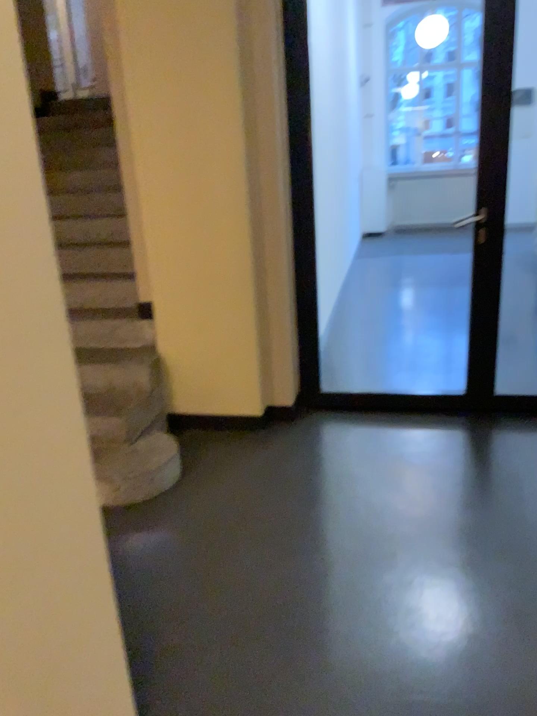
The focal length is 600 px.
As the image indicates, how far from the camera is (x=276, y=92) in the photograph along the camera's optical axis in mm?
2811

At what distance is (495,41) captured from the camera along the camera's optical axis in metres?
2.76

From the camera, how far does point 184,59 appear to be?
2727 mm

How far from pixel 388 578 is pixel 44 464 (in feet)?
4.90

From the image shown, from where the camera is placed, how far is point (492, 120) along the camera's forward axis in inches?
112

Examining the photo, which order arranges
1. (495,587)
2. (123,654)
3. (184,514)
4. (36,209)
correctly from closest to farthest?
(36,209) < (123,654) < (495,587) < (184,514)

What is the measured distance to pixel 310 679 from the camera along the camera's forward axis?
1.72 metres

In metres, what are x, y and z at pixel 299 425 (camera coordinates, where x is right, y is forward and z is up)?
(0.18, 3.34, -0.42)

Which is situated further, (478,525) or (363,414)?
(363,414)

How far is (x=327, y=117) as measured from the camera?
10.0ft

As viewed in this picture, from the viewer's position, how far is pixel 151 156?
9.59 feet

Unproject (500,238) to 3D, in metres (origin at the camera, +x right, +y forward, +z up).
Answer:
(1.19, 3.05, 0.57)

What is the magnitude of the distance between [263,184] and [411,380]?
1.48 m

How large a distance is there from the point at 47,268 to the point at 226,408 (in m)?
2.34

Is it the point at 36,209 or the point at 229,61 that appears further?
the point at 229,61

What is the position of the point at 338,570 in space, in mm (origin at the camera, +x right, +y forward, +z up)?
(256, 2158, -793)

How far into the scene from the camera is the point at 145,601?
6.68 feet

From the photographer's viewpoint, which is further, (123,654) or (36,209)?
(123,654)

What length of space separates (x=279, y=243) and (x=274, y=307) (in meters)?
0.34

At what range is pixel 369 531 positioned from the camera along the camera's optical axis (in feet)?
7.79

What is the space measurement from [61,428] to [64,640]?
15.2 inches

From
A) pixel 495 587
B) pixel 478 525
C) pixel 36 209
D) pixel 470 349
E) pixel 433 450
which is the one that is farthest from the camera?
pixel 470 349

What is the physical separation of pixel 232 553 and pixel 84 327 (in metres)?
1.68
